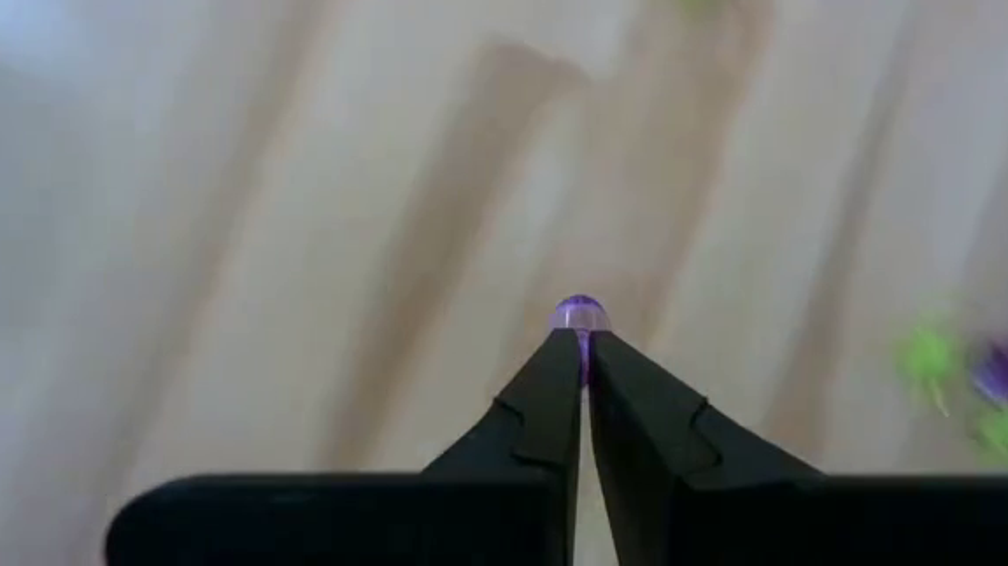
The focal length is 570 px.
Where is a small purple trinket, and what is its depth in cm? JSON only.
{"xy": [581, 312], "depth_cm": 18.0}
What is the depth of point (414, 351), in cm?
17.9
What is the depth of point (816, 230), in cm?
18.5
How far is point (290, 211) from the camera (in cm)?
17.8
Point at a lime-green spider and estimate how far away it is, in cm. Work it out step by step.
Location: (931, 358)
Opposite edges: (918, 393), (943, 329)
Size in the image = √((943 - 918)² + (393 - 329)²) = 69 px
Actual size ≈ 2.3 cm
Distance = focal length · actual size / size in the image = 570 · 2.3 / 69 = 19.0 cm
